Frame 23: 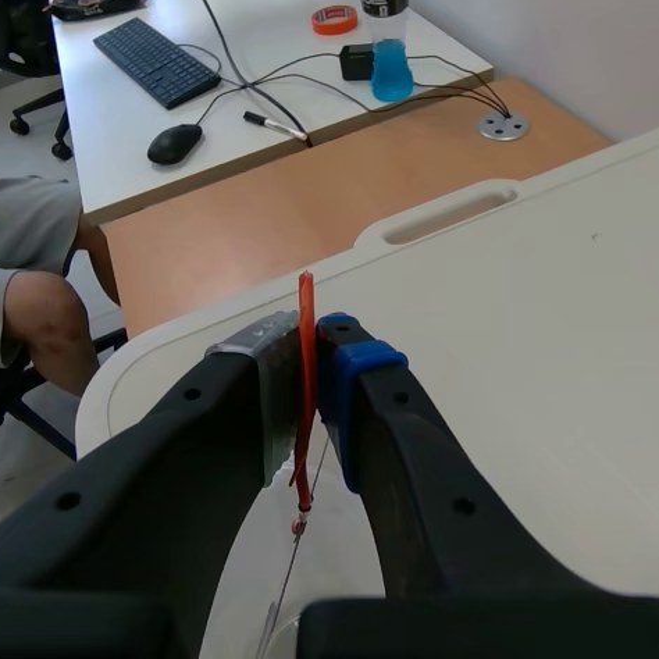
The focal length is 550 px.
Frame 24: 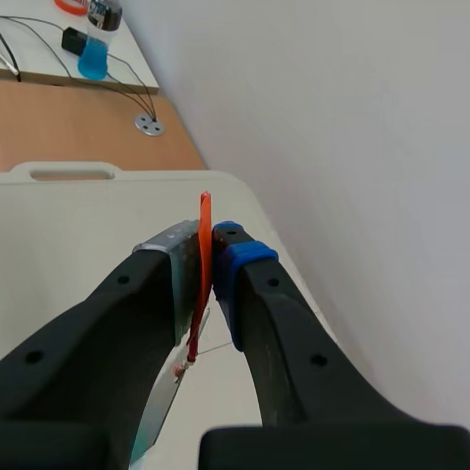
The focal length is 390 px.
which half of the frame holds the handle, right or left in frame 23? right
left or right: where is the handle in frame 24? left
